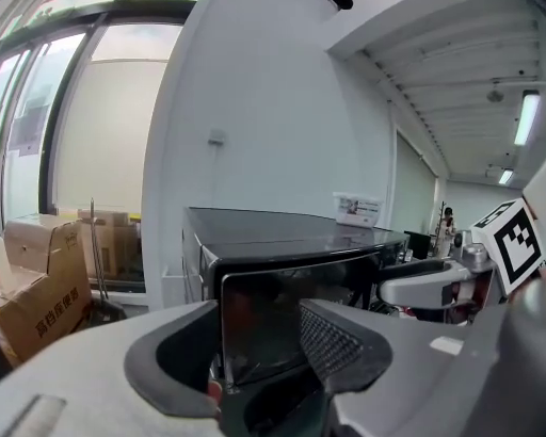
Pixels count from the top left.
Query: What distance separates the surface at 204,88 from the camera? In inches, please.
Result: 28.7
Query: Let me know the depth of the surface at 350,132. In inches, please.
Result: 50.1
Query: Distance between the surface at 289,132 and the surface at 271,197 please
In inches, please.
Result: 18.0
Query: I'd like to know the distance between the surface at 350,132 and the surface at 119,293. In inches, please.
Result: 92.3
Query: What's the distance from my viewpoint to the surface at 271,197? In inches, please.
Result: 39.8
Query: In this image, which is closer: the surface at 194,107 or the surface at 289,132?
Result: surface at 194,107
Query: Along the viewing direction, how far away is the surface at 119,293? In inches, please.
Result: 34.3
